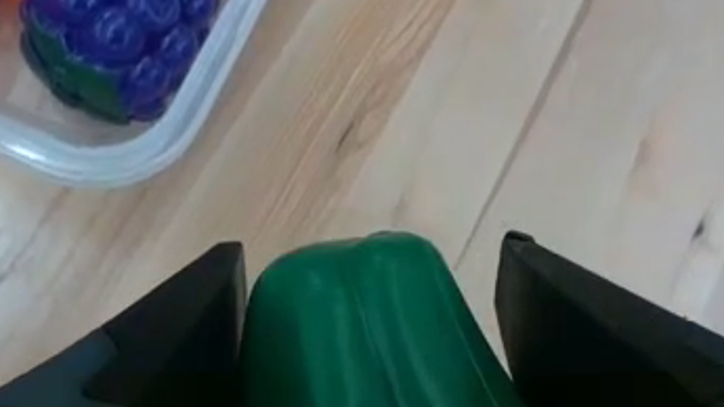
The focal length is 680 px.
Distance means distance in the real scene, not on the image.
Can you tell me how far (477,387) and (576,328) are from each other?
0.044 feet

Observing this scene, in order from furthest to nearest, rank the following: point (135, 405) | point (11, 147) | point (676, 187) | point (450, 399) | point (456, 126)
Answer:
point (676, 187) → point (456, 126) → point (11, 147) → point (450, 399) → point (135, 405)

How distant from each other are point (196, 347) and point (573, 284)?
4.8cm

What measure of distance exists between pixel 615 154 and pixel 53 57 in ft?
0.645

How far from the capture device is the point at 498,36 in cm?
25.4

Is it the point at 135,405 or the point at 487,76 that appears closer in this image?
the point at 135,405

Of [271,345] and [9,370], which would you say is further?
[9,370]

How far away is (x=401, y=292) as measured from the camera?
0.089m

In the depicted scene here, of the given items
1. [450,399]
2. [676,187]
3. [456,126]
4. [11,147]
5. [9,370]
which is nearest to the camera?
[450,399]

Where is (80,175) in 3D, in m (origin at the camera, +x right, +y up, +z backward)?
(-0.059, 0.006, -0.139)

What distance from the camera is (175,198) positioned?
211 mm

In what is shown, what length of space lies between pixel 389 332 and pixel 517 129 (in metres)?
0.179

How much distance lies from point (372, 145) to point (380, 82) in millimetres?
23

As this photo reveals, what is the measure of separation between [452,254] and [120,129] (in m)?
0.116

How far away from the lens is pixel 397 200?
232 mm

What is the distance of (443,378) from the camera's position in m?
0.081

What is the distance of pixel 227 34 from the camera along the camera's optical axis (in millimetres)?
153

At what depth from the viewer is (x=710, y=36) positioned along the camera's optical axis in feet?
0.923

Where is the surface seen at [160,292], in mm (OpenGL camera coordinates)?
(-26, -11, -86)

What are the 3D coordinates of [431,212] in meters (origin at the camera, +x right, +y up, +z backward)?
(0.023, -0.003, -0.234)

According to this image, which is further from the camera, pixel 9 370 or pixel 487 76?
pixel 487 76

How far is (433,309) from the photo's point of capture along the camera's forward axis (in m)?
0.088

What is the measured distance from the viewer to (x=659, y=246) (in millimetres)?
257
